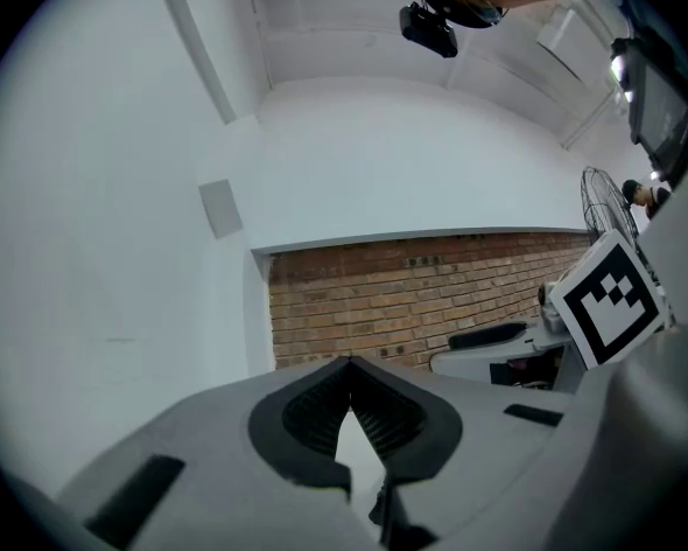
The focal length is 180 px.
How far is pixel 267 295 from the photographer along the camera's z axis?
81.9 centimetres

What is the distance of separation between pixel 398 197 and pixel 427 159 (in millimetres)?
369

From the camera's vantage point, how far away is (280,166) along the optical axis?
808 mm

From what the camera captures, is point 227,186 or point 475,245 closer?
point 227,186

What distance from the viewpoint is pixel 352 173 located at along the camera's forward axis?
0.798 metres

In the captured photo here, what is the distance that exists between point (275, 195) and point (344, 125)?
651 millimetres

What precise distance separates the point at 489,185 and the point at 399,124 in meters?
0.691

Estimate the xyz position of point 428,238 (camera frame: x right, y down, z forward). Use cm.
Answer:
(46.3, -20.1, 89.1)

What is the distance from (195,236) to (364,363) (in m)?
0.765

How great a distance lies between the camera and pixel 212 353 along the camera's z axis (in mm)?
556

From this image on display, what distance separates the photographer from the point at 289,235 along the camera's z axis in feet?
2.392

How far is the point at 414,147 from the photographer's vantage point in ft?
2.788

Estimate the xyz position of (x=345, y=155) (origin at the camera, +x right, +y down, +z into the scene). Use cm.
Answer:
(0.7, -63.8, 82.5)

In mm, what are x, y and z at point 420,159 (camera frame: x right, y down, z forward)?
(429, -655, 830)

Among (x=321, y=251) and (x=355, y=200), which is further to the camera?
(x=321, y=251)

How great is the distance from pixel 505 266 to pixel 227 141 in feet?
5.483

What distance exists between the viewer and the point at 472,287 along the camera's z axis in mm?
832

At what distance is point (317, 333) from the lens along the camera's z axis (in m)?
0.790

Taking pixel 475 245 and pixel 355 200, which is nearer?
pixel 355 200

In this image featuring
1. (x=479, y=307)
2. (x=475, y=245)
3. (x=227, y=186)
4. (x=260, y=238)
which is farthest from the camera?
(x=475, y=245)

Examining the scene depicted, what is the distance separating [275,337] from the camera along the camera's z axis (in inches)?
30.84

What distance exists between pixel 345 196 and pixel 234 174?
0.494m

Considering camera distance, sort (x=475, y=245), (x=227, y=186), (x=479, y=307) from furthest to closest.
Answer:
(x=475, y=245)
(x=479, y=307)
(x=227, y=186)
